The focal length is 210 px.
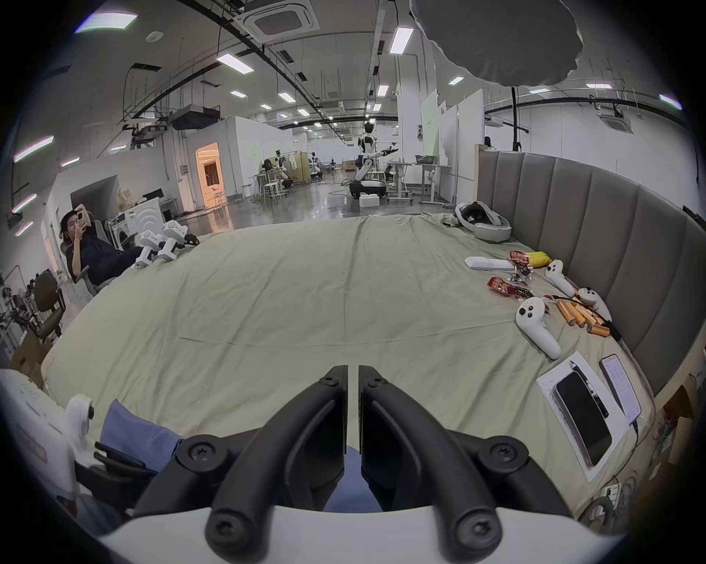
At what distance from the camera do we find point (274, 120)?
5.519 meters

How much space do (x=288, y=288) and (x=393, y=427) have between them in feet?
1.436

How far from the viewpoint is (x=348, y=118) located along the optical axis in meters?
5.513

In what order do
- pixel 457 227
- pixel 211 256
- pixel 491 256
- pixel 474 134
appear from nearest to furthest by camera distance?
pixel 491 256 → pixel 211 256 → pixel 457 227 → pixel 474 134

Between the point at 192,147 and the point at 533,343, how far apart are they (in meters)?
8.941

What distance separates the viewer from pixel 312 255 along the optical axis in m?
0.615

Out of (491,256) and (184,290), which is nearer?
(184,290)

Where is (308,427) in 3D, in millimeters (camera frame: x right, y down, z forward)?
(-16, 51, 60)

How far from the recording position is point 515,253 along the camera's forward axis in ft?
1.676

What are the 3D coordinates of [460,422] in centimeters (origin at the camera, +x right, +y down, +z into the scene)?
(13.2, 17.2, 19.7)

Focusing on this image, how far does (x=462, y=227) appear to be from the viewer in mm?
789

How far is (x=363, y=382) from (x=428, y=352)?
0.810 ft

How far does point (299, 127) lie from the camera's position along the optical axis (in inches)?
222.66

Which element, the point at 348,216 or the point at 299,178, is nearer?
the point at 348,216

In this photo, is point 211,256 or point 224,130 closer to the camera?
point 211,256

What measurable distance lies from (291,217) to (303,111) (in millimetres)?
5152

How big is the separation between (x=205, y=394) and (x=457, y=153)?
12.358 feet

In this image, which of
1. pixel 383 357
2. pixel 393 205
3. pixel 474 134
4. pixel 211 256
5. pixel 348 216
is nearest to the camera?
pixel 383 357

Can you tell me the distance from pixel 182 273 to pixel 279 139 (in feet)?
24.413

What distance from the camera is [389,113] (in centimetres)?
540.1

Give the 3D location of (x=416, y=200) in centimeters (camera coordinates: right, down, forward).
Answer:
(122.6, -158.6, 374.0)

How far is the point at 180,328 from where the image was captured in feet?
1.143

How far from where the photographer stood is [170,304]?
0.426 meters
